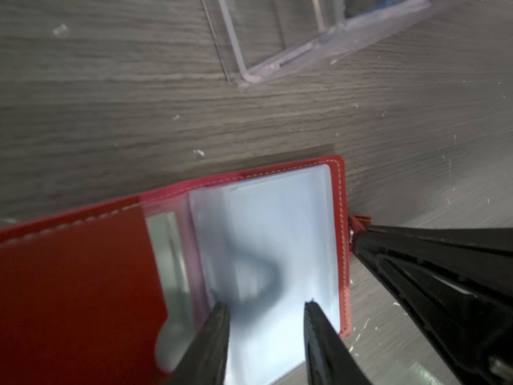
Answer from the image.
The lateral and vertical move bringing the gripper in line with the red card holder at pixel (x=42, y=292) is 0.07 metres left and 0.03 metres up.
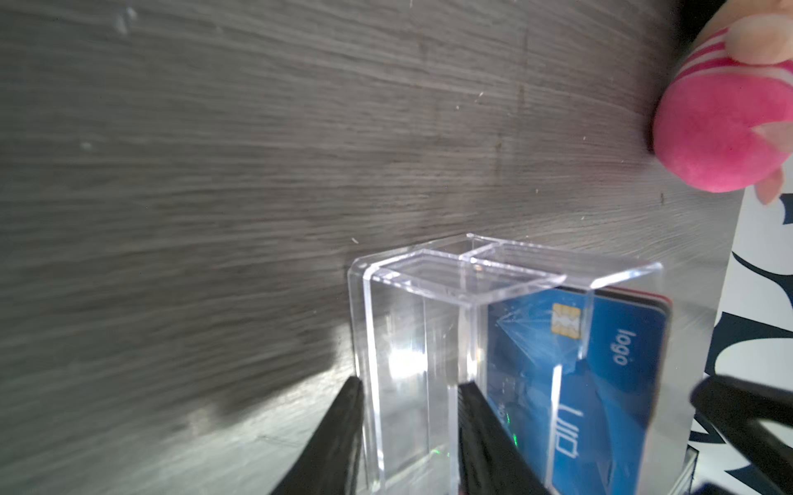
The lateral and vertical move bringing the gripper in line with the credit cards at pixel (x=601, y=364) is 0.07 metres right and 0.01 metres up.
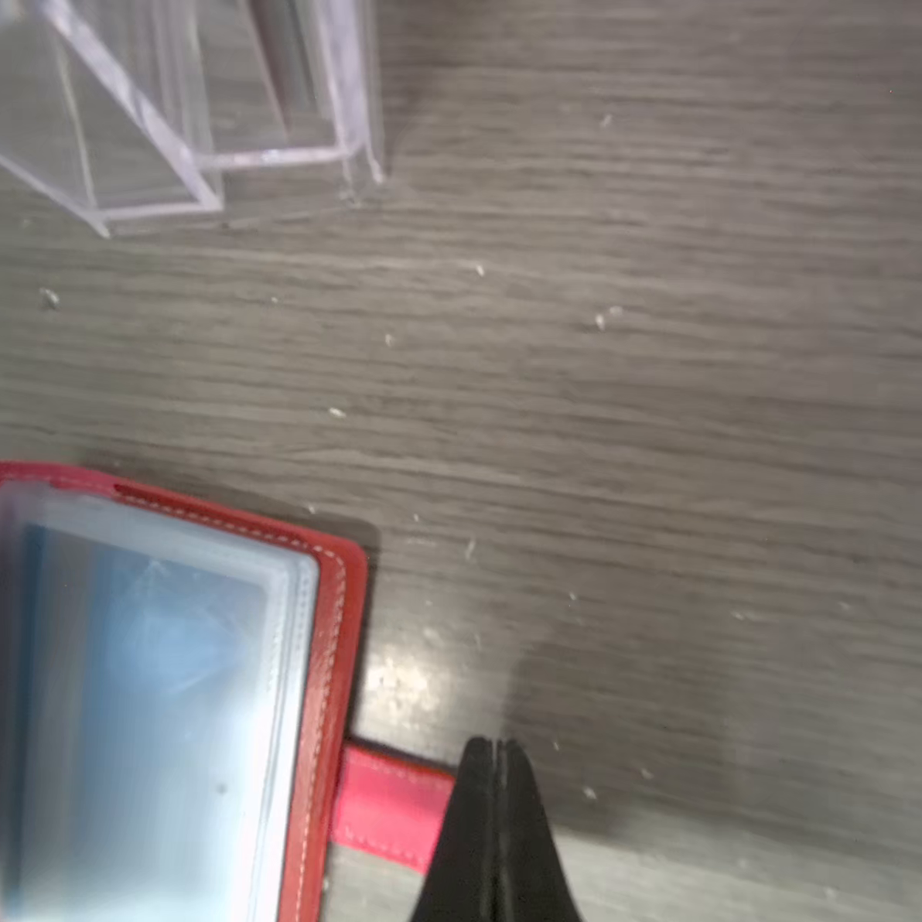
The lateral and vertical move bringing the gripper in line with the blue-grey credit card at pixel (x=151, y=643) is 0.07 metres left and 0.01 metres up.
